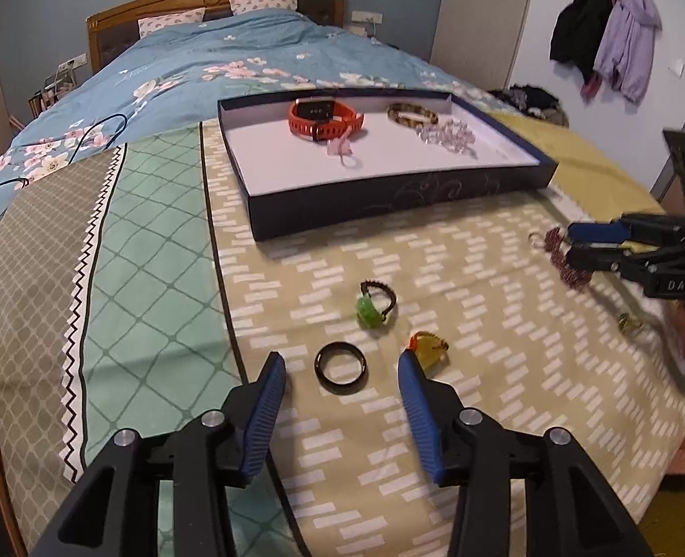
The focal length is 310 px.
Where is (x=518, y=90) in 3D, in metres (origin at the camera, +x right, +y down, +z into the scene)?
(1.007, -1.076, 1.330)

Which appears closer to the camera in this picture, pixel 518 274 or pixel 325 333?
pixel 325 333

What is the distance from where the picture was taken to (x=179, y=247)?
167 mm

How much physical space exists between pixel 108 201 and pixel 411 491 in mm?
273

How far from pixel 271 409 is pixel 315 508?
0.144ft

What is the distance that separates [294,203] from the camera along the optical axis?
0.166 meters

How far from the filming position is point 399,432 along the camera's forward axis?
0.376ft

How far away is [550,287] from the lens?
177 millimetres

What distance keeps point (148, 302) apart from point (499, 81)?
7.687ft

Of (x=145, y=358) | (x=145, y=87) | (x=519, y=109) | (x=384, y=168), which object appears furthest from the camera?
(x=519, y=109)

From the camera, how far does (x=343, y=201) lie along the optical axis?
17.9cm

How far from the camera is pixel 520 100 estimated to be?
4.313 ft

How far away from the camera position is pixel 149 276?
0.151 m

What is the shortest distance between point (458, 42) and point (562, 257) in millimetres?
2555

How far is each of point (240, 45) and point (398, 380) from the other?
140.6cm

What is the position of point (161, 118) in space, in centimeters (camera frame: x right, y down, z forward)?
(-30.2, -26.8, 40.6)

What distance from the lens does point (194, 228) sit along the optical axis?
0.583 ft

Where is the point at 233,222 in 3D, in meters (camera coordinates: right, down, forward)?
(-0.068, -0.035, 0.185)

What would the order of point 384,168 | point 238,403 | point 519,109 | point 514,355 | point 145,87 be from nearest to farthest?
point 238,403 → point 514,355 → point 384,168 → point 145,87 → point 519,109

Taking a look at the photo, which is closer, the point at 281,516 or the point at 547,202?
the point at 281,516

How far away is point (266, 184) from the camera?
21.3 cm

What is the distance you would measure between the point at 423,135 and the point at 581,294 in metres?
0.214

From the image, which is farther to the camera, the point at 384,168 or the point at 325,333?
the point at 384,168
